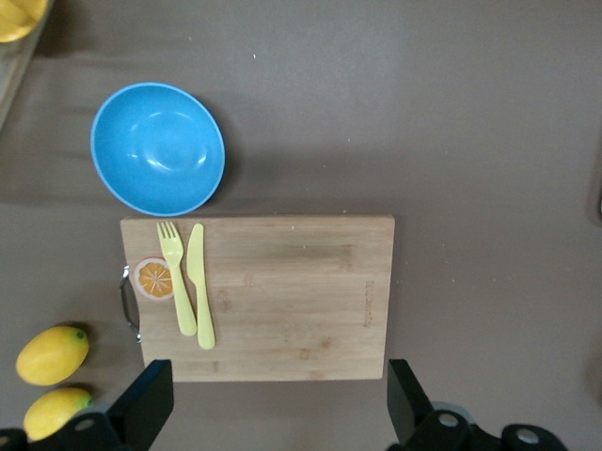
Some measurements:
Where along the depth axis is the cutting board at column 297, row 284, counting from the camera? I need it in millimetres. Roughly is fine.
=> ~460mm
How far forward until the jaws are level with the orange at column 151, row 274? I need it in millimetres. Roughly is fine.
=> ~283mm
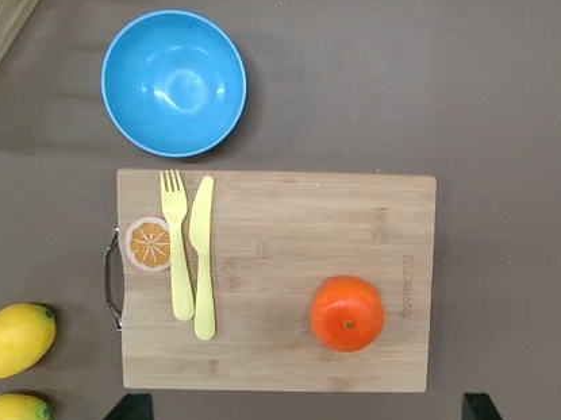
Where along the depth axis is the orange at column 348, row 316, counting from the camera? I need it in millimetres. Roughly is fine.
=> ~499mm
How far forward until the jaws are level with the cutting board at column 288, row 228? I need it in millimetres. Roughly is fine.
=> ~381mm
